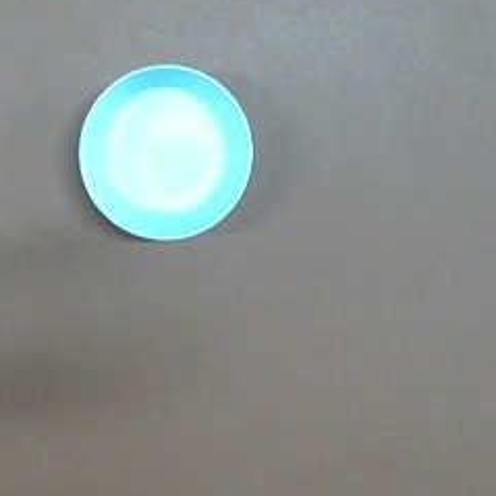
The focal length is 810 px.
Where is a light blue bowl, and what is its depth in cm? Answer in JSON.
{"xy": [164, 135], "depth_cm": 58.7}
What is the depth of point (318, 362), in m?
0.63
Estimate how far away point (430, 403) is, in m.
0.63
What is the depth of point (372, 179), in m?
0.60
